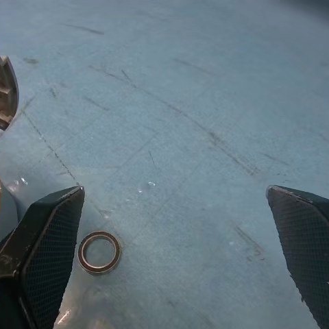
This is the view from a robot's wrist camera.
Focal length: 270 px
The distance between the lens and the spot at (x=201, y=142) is 0.186 m.
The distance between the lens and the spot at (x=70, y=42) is 0.232 m.
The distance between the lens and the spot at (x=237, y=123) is 0.203 m.
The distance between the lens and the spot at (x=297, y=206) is 0.086 m.
